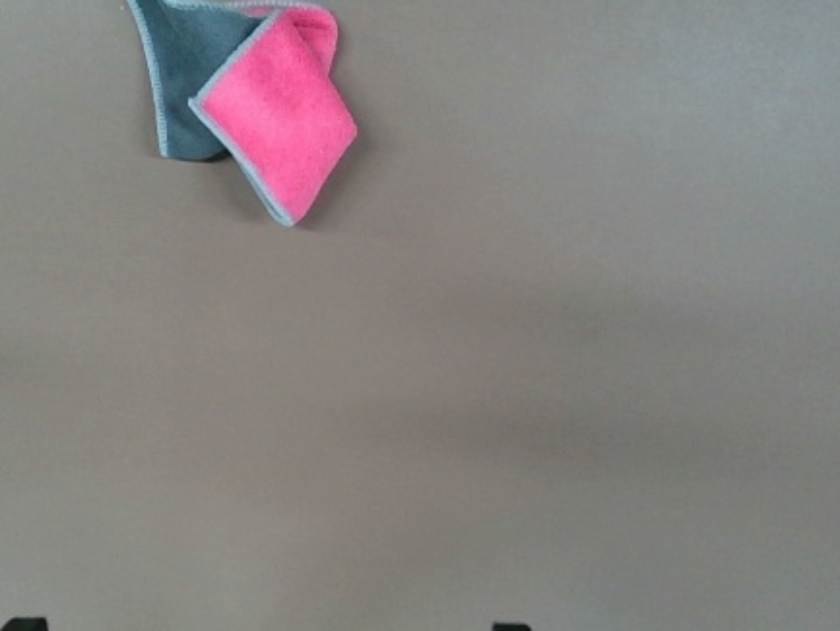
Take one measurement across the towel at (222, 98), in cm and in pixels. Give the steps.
Physical size ≈ 11.9 cm
Endpoints: (156, 111), (328, 79)
Size in pixels = √((328 - 156)² + (111 - 79)²) = 175 px
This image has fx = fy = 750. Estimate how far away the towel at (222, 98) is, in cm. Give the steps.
Distance from the camera = focal length × physical size / size in pixels = 750 × 11.9 / 175 = 51.0 cm
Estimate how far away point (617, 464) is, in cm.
62.5
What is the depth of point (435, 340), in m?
0.584
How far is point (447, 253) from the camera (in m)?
0.561
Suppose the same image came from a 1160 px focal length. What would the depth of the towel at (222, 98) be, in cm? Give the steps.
Distance from the camera = focal length × physical size / size in pixels = 1160 × 11.9 / 175 = 78.9 cm
